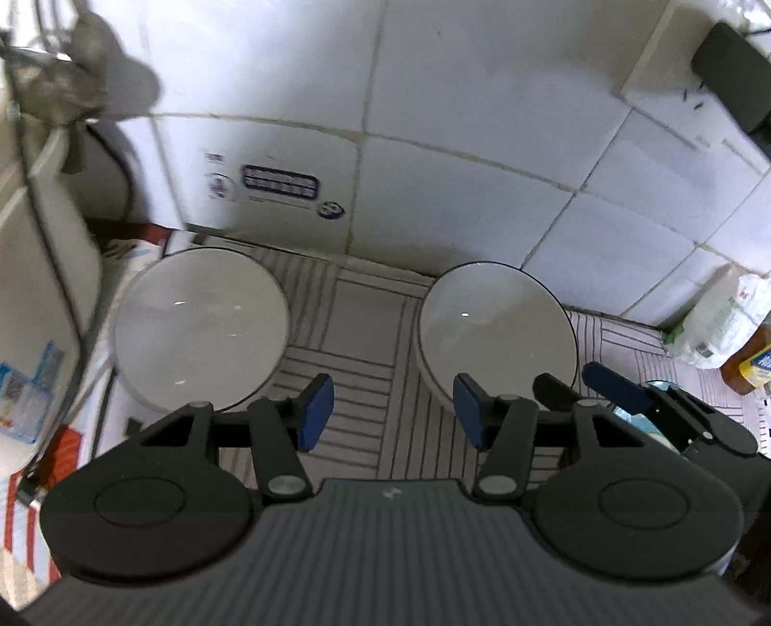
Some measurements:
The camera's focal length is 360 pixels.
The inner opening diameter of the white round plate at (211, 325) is 4.1 inches.
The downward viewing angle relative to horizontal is 61°.
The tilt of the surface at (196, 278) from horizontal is 38°.
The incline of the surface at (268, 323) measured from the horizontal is 44°.
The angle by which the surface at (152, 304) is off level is 48°.
